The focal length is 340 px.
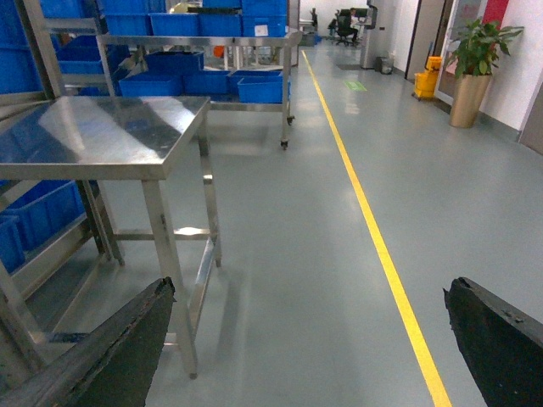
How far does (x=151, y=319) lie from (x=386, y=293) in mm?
1534

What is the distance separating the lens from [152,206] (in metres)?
0.771

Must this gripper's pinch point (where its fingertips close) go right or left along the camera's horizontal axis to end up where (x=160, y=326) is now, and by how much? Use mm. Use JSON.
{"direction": "left", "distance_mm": 40}

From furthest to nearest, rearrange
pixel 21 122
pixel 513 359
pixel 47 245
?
1. pixel 47 245
2. pixel 21 122
3. pixel 513 359

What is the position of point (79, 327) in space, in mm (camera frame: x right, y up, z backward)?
(-767, -450, -1317)

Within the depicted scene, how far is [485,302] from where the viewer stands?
3.48 inches

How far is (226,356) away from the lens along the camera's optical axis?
121.2cm

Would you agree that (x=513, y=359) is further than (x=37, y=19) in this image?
No

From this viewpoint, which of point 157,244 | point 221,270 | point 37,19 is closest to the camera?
point 157,244

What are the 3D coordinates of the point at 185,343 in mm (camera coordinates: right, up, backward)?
(-281, -406, -1045)

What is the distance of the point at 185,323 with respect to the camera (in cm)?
100.0

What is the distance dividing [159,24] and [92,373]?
305.2cm

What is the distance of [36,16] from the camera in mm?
1108

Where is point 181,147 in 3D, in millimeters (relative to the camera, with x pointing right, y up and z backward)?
(-236, 158, -839)

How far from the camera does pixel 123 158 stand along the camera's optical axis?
2.408 ft

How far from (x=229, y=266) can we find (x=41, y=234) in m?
0.781

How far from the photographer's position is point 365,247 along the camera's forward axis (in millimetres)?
1788

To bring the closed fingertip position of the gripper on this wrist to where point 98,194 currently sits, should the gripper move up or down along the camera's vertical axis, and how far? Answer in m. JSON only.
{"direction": "up", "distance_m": 0.096}

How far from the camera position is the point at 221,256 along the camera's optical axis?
1643mm

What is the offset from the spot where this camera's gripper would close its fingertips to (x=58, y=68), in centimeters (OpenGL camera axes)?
(-79.3, 54.0, -111.2)

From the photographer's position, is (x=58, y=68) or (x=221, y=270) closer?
(x=58, y=68)

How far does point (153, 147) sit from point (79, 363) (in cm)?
79.7

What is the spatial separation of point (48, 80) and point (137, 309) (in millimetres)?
1434

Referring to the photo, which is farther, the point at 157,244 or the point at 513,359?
the point at 157,244

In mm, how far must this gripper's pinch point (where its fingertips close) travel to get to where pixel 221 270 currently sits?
1553

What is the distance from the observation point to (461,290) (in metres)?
0.096

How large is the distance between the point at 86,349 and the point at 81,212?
1.761 meters
